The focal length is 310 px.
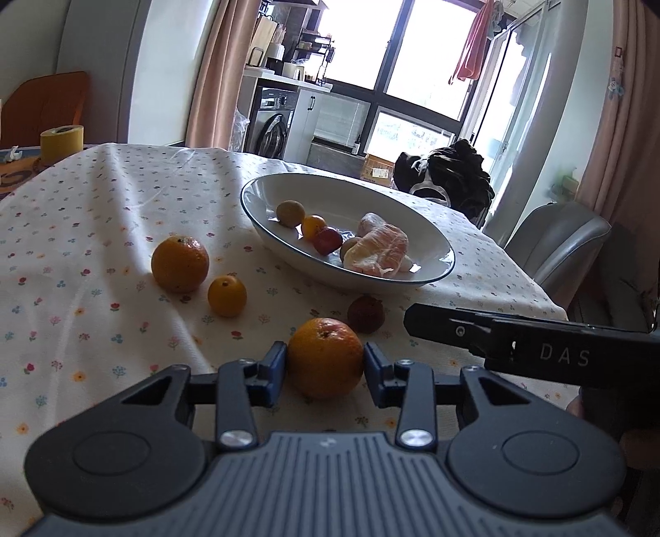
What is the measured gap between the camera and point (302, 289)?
8.89 inches

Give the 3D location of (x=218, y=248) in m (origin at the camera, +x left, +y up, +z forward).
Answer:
(0.090, 0.022, 0.244)

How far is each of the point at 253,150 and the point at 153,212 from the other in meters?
1.555

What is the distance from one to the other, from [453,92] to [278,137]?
1.636 meters

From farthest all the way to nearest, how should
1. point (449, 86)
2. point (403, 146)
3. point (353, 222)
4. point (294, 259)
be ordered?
point (403, 146), point (449, 86), point (353, 222), point (294, 259)

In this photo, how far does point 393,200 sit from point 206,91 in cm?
103.8

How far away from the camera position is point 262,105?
1.502 metres

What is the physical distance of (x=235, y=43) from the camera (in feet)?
3.044

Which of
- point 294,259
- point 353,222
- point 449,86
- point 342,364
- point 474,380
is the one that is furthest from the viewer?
point 449,86

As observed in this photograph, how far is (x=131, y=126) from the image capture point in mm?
733

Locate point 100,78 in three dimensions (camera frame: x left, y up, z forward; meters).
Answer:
(0.730, 0.635, 0.627)

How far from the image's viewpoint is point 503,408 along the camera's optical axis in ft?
0.209

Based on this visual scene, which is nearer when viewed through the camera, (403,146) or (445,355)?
(445,355)

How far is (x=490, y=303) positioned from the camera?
289mm

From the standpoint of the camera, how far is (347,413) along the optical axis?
0.152 m

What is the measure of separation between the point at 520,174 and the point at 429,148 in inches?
65.66

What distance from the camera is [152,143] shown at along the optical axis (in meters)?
0.867

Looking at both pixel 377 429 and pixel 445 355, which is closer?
pixel 377 429

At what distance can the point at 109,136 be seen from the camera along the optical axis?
0.727 meters

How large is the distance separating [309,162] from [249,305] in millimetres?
2820

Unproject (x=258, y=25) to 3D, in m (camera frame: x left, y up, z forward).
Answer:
(0.357, 1.306, 1.181)

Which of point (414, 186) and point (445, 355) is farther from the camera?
point (414, 186)

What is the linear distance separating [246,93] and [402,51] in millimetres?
1712
